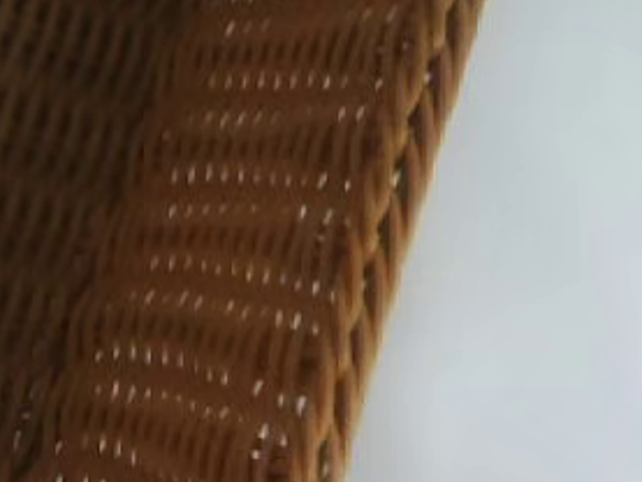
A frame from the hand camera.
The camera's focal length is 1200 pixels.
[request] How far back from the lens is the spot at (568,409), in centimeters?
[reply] The spot at (568,409) sits about 40.1cm away.
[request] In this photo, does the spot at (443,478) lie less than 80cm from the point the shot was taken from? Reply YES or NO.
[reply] YES.
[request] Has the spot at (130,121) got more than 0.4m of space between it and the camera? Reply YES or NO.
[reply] NO.
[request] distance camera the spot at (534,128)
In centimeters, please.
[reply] Looks like 38.5cm.
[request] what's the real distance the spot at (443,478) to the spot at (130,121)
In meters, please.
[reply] roughly 0.152m
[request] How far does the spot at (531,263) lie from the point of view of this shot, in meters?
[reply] Roughly 0.388m from the viewpoint.
